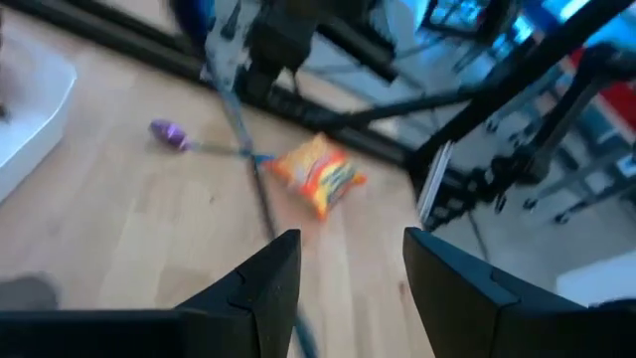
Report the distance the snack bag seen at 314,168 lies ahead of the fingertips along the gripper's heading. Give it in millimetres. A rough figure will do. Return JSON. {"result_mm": 354}
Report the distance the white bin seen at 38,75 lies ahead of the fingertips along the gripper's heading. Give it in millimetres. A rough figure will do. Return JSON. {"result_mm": 219}
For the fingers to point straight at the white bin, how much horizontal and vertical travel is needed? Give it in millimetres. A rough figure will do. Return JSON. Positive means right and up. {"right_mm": -277, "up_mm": 48}
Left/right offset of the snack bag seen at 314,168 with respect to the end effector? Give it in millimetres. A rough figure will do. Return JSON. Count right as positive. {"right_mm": -21}
